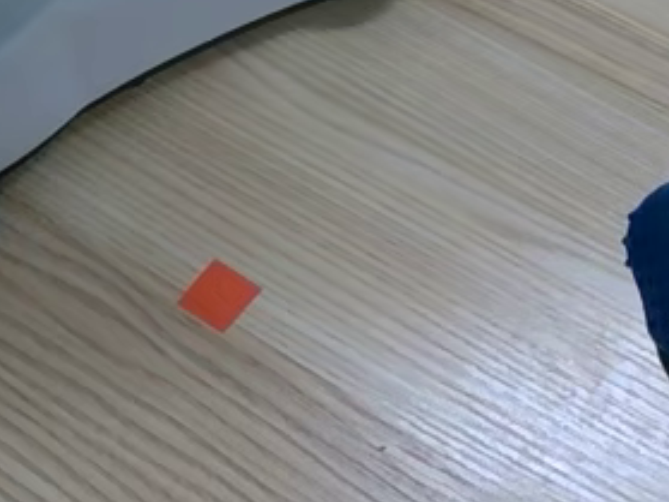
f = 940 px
The real-world distance between point 37,284 and point 166,114 is approximately 3.0 in.
The real-world distance between point 329,3 and point 130,498 is approximately 7.9 in.
The real-world distance between point 607,226 and point 248,447 is approximately 5.8 in.
Point 130,498 is at a depth of 11.0 in.
Between point 329,3 and point 248,447, the one that lies farther from the camera is point 329,3.
